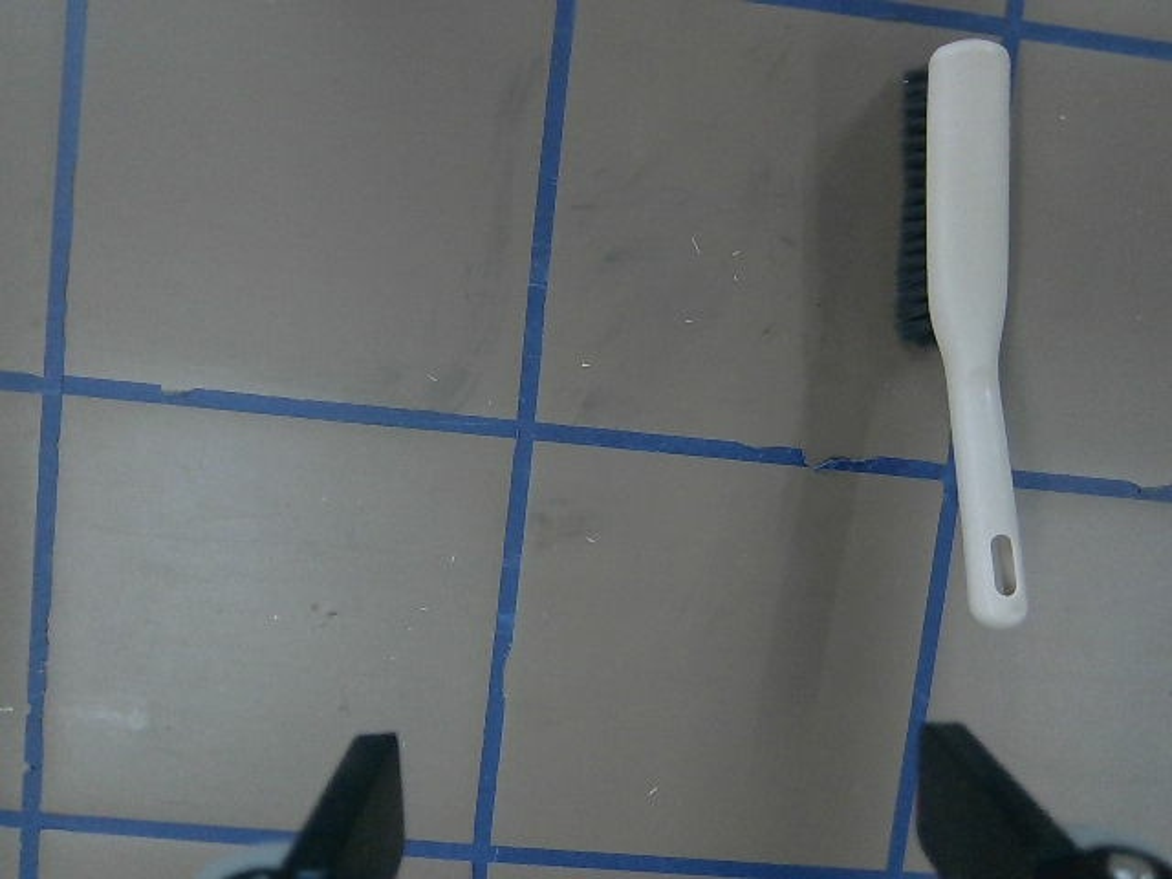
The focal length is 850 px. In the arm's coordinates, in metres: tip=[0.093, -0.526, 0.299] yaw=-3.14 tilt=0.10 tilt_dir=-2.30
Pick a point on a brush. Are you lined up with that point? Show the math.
Brush: pixel (954, 246)
Spot straight below the gripper: (579, 533)
Offset right in the image ≈ 0.179 m
Offset up in the image ≈ 0.142 m
Image right, in the arm's axes = (cos(yaw), sin(yaw)) = (cos(-3.14), sin(-3.14)) = (-1.000, -0.002)
Image up, in the arm's axes = (-sin(yaw), cos(yaw)) = (0.002, -1.000)
Move = offset right × image right + offset up × image up = 0.179 × (-1.000, -0.002) + 0.142 × (0.002, -1.000) = (-0.179, -0.142) m
Target = tip + move = (0.093, -0.526) + (-0.179, -0.142) = (-0.086, -0.668) m
Distance to move = √((-0.179)² + (-0.142)²) = 0.228 m
Lined up (within 0.02 m)? 0.228 ≥ 0.02, so no
